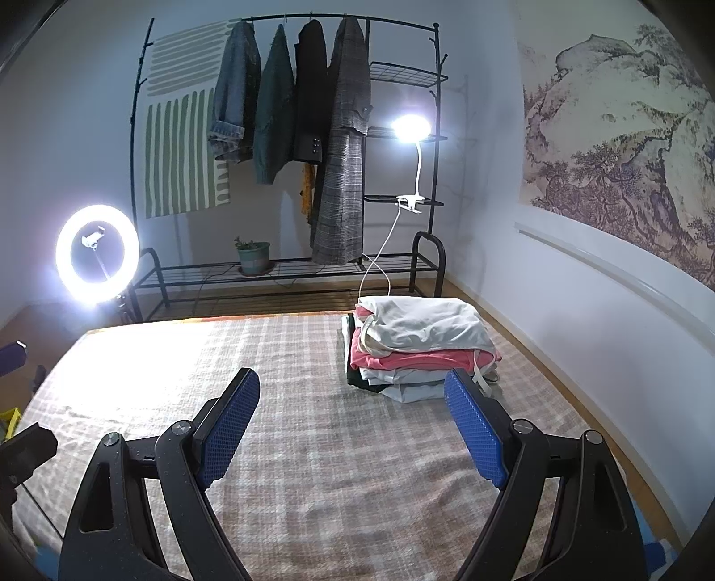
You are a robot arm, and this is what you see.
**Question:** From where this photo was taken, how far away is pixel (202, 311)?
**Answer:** 124.1 cm

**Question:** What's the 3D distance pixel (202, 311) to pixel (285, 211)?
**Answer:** 70.4 cm

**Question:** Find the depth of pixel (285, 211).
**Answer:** 145.6 cm

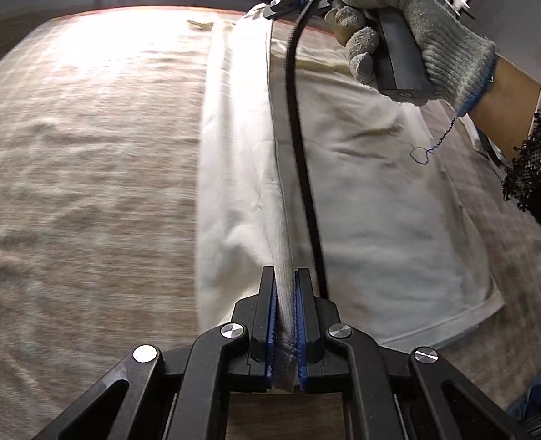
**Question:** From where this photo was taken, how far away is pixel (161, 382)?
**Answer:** 6.5 cm

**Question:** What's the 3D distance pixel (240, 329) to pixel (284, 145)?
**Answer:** 18.8 cm

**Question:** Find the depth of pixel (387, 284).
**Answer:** 20.0 cm

